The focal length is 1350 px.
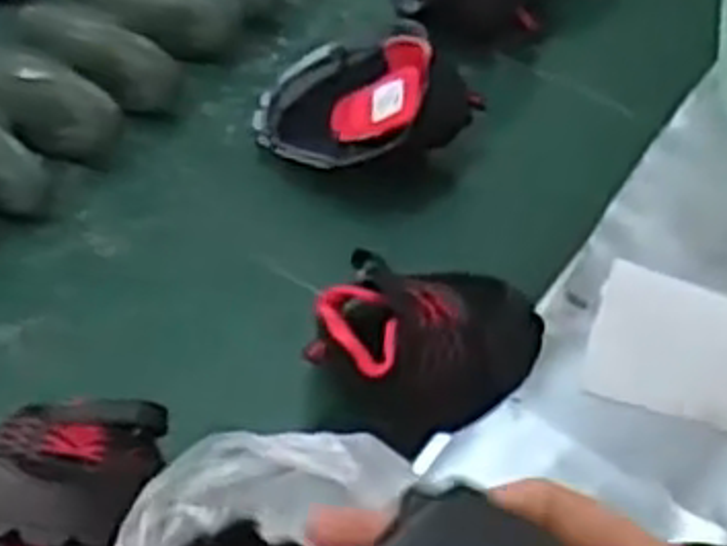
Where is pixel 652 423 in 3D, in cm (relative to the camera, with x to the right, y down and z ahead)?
(17.5, 9.2, 83.1)

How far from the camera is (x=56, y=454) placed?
0.733 metres

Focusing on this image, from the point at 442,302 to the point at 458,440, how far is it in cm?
9.2

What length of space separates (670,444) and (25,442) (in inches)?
15.13

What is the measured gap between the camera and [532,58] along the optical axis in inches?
45.29

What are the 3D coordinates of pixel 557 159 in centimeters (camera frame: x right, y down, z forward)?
(15.3, -9.0, 108.7)

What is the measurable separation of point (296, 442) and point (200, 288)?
0.349 metres

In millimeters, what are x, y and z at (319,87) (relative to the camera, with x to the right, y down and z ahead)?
(-35, -144, 1053)

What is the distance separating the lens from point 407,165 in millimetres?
1034

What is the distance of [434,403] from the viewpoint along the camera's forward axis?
834 mm

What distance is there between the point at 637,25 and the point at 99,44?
48.5 centimetres

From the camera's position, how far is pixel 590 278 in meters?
0.923

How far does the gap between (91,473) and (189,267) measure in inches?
9.49

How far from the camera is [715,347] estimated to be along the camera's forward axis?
2.760ft

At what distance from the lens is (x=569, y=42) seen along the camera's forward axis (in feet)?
3.854

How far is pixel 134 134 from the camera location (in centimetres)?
103.3

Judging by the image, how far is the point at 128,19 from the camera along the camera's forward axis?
1.088 meters
